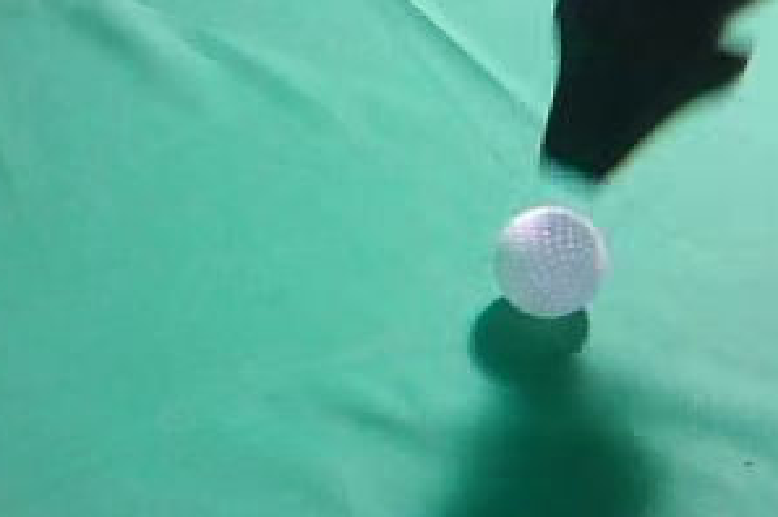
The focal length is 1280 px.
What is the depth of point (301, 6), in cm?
67.2
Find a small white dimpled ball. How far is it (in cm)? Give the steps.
Location: (552, 249)
Edge pixels: (552, 207), (552, 317)
Span in pixels = 317 - 207 = 110 px
True span ≈ 3.9 cm
Depth = focal length · true span / span in pixels = 1280 · 3.9 / 110 = 45.4 cm
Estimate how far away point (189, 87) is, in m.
0.624
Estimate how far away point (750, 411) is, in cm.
43.0
